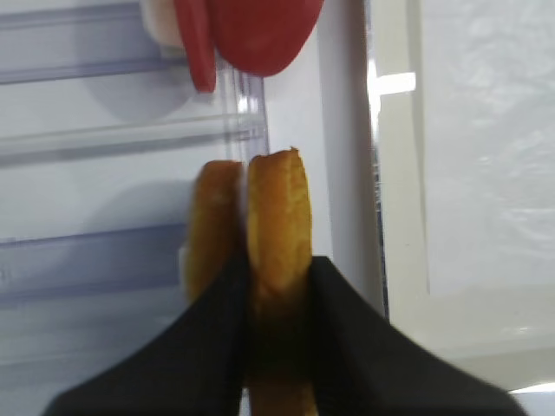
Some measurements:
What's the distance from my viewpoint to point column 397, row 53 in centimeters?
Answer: 23.5 centimeters.
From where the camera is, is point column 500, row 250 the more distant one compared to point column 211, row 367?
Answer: yes
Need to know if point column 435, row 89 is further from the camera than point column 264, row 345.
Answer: yes
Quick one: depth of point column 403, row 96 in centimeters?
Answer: Depth: 23.7 centimeters.
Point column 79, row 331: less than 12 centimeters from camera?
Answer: no
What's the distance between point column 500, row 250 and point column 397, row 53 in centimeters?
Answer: Somewhere around 12.8 centimeters.
